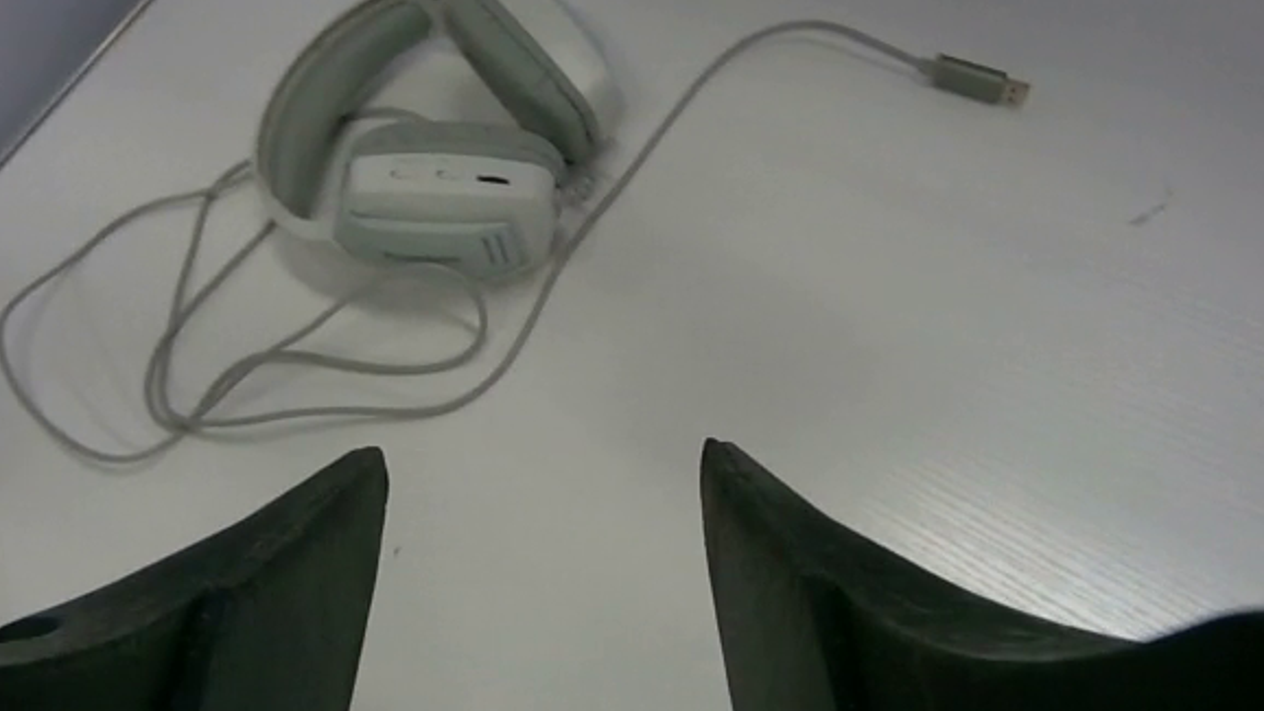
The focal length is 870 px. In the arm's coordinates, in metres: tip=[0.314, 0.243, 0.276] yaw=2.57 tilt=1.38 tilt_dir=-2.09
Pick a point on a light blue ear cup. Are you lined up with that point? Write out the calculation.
Light blue ear cup: at (504, 51)
Where the gripper would land if it went straight down: (705, 674)
Error right in the image ≈ -0.064 m
Error up in the image ≈ 0.271 m
Image right, in the arm's axes = (cos(yaw), sin(yaw)) = (cos(2.57), sin(2.57)) = (-0.841, 0.541)
Image up, in the arm's axes = (-sin(yaw), cos(yaw)) = (-0.541, -0.841)
Move = error right × image right + error up × image up = -0.064 × (-0.841, 0.541) + 0.271 × (-0.541, -0.841) = (-0.093, -0.263) m
Goal = tip + move = (0.314, 0.243) + (-0.093, -0.263) = (0.221, -0.020) m
Length of the move = √((-0.093)² + (-0.263)²) = 0.279 m
Lined up (within 0.02 m)? 0.279 ≥ 0.02, so no
